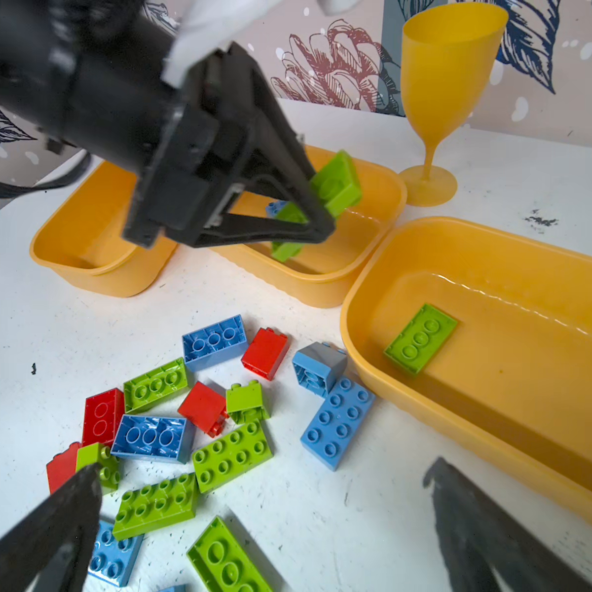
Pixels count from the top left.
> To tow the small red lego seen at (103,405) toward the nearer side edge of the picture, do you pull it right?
no
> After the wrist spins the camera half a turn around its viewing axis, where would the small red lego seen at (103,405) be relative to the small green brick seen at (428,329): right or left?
right
